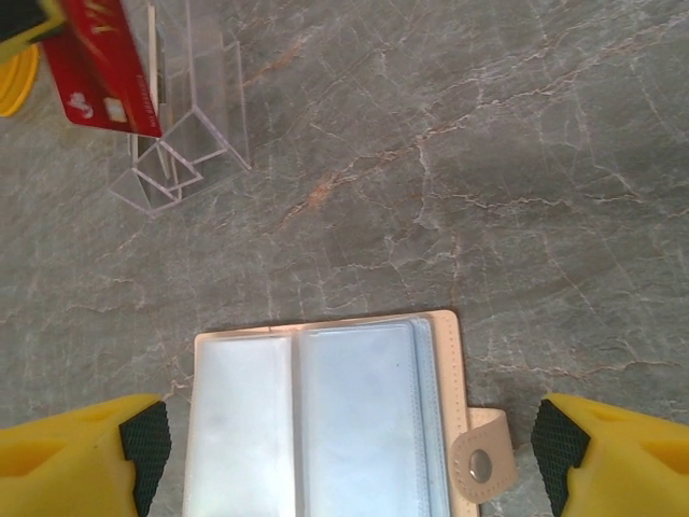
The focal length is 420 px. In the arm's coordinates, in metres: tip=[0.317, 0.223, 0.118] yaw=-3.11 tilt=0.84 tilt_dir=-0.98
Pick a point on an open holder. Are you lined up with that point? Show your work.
Open holder: pixel (324, 421)
Where the gripper would land if lowered vertically: (471, 383)
Offset right in the picture ≈ -0.069 m
Offset up in the picture ≈ -0.019 m
Picture right, in the arm's axes = (cos(yaw), sin(yaw)) = (cos(-3.11), sin(-3.11)) = (-1.000, -0.032)
Picture up, in the arm's axes = (-sin(yaw), cos(yaw)) = (0.032, -1.000)
Move = offset right × picture right + offset up × picture up = -0.069 × (-1.000, -0.032) + (-0.019) × (0.032, -1.000) = (0.068, 0.021) m
New position = tip + move = (0.317, 0.223) + (0.068, 0.021) = (0.385, 0.244) m
Distance to move = √(0.068² + 0.021²) = 0.071 m
Lined up (within 0.02 m)? 0.071 ≥ 0.02, so no
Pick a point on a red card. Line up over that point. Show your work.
Red card: pixel (109, 65)
Where the gripper would land if lowered vertically: (471, 383)
Offset right in the picture ≈ -0.140 m
Offset up in the picture ≈ 0.150 m
Picture right, in the arm's axes = (cos(yaw), sin(yaw)) = (cos(-3.11), sin(-3.11)) = (-1.000, -0.032)
Picture up, in the arm's axes = (-sin(yaw), cos(yaw)) = (0.032, -1.000)
Move = offset right × picture right + offset up × picture up = -0.140 × (-1.000, -0.032) + 0.150 × (0.032, -1.000) = (0.145, -0.146) m
New position = tip + move = (0.317, 0.223) + (0.145, -0.146) = (0.462, 0.077) m
Distance to move = √(0.145² + (-0.146)²) = 0.206 m
Lined up to begin with (within 0.02 m)? 0.206 ≥ 0.02, so no
